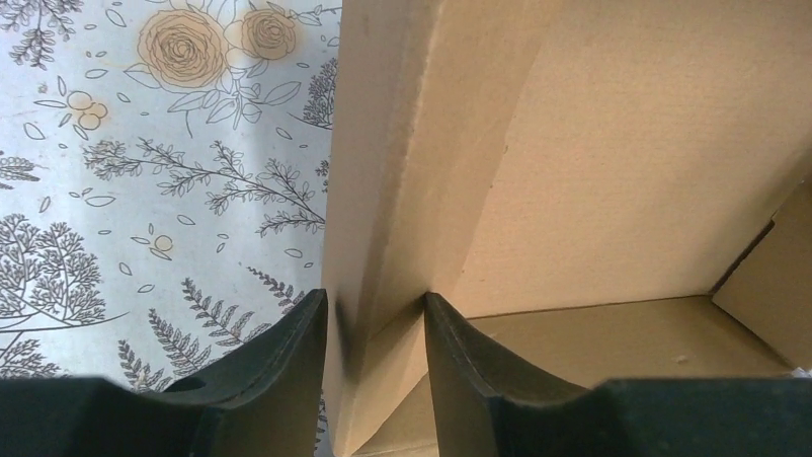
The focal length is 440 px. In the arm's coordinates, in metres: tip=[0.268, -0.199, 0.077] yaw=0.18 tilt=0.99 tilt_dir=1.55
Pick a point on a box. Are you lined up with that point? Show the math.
Box: pixel (571, 141)
Spot straight below the gripper: (378, 302)
Offset right in the picture ≈ 0.080 m
Offset up in the picture ≈ 0.064 m
Picture right, in the arm's axes = (cos(yaw), sin(yaw)) = (cos(0.18), sin(0.18)) = (0.984, 0.179)
Picture up, in the arm's axes = (-sin(yaw), cos(yaw)) = (-0.179, 0.984)
Move = offset right × picture right + offset up × picture up = 0.080 × (0.984, 0.179) + 0.064 × (-0.179, 0.984) = (0.067, 0.077) m
New position = tip + move = (0.268, -0.199) + (0.067, 0.077) = (0.335, -0.122) m
Distance to move = √(0.067² + 0.077²) = 0.102 m
Lined up (within 0.02 m)? 0.102 ≥ 0.02, so no
